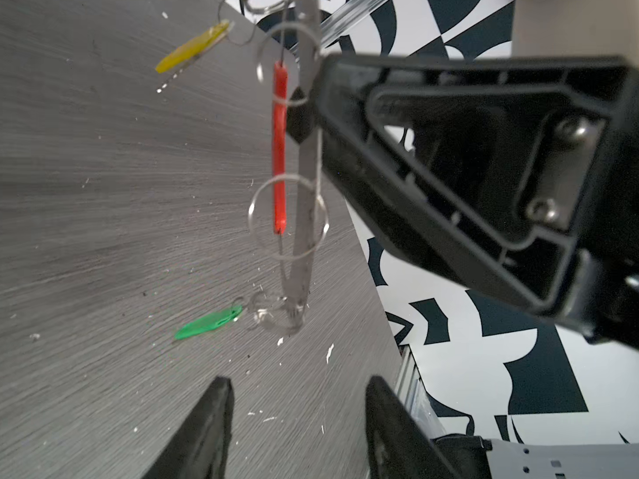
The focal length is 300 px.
- deeper of pixel <17, 183> and pixel <579, 42>: Pixel <17, 183>.
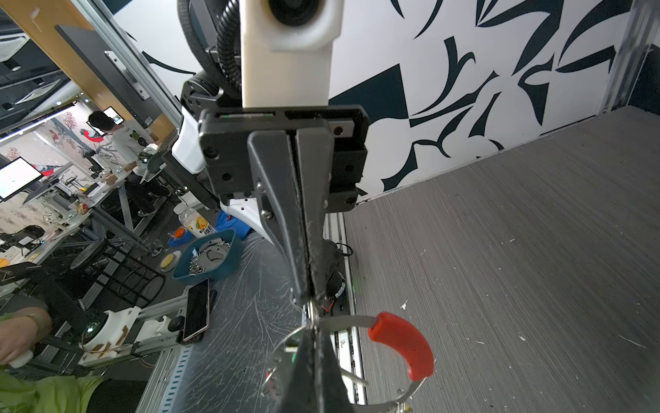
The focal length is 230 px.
- deeper of pixel <347, 108> and pixel <507, 274>: Pixel <507, 274>.
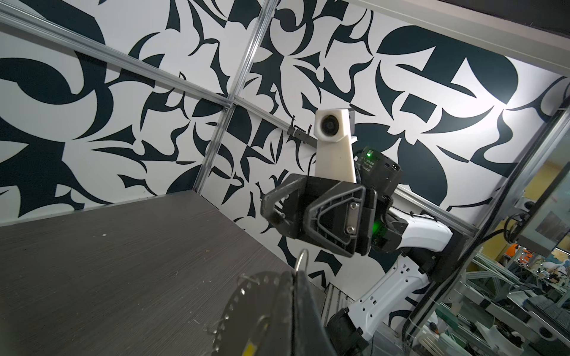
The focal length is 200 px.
- deeper of pixel <446, 130> and pixel <103, 16>: Pixel <446, 130>.
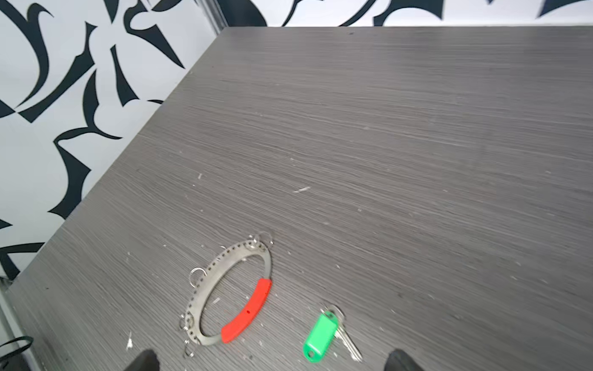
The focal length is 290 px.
- deeper of pixel <391, 275> and pixel <21, 318>: Pixel <21, 318>.
